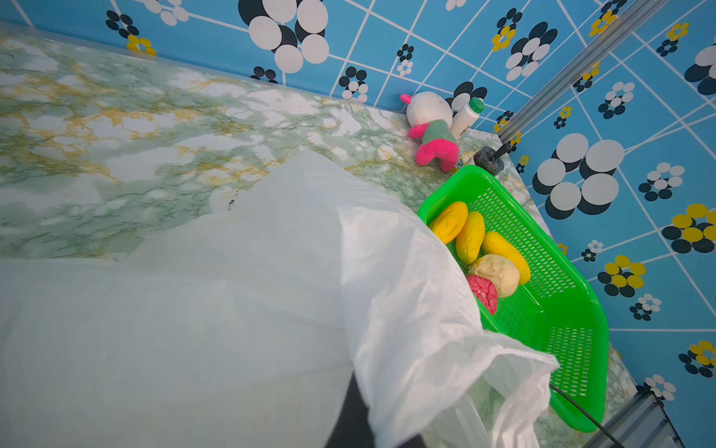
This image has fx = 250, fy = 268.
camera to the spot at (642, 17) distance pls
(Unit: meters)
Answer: From where the picture was taken, the spot at (642, 17) is about 0.579m away.
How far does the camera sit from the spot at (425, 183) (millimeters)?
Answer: The distance between the lens and the spot at (425, 183) is 563mm.
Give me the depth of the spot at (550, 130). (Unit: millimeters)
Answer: The spot at (550, 130) sits 753mm from the camera.
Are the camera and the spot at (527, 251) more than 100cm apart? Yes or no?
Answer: no
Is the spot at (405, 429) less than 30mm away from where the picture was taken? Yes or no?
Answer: no
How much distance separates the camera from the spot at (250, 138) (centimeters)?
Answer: Measured from the camera, the spot at (250, 138) is 42.0cm away.
